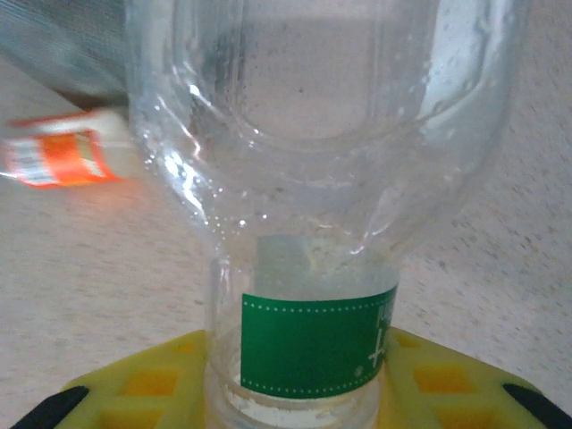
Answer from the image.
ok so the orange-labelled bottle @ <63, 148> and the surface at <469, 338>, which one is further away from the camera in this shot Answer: orange-labelled bottle @ <63, 148>
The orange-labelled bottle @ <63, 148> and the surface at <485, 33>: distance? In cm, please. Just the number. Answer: 34.5
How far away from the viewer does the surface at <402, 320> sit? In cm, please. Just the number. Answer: 23.7
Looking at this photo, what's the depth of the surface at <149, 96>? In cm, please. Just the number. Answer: 28.2
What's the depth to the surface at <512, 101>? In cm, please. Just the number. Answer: 26.3
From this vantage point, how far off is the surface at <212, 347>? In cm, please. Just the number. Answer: 7.8
